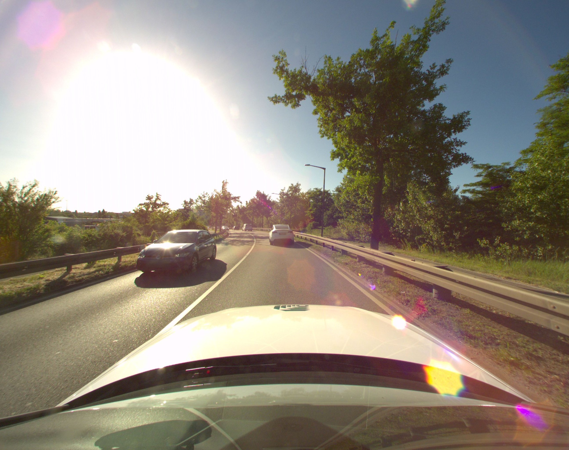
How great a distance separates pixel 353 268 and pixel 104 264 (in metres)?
8.62

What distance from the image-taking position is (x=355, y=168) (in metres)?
8.74

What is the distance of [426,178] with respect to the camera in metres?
6.44

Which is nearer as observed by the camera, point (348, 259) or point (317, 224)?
point (348, 259)

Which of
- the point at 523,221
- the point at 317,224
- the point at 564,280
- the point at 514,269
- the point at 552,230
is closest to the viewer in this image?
the point at 564,280

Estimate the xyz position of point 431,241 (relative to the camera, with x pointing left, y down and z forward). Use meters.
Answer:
(-8.44, 1.01, 12.54)

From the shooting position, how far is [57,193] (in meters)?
9.52

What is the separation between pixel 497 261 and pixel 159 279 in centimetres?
1309

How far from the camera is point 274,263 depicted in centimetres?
836

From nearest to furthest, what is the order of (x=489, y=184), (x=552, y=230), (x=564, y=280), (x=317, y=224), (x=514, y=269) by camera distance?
(x=564, y=280) → (x=514, y=269) → (x=552, y=230) → (x=489, y=184) → (x=317, y=224)

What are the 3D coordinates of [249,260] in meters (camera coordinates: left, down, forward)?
(1.70, 1.60, 9.39)

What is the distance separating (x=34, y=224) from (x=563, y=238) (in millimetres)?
22112

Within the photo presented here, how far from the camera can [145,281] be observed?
5.96m

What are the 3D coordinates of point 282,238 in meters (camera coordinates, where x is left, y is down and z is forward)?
(0.46, 1.12, 15.87)

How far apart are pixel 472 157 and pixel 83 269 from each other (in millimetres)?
11721

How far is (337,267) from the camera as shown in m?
7.25

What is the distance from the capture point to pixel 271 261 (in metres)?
8.80

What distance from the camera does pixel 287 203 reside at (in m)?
30.6

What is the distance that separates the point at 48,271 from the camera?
21.0 feet

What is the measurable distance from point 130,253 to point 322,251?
27.9 ft

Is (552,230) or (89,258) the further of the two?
(552,230)

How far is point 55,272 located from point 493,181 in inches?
850
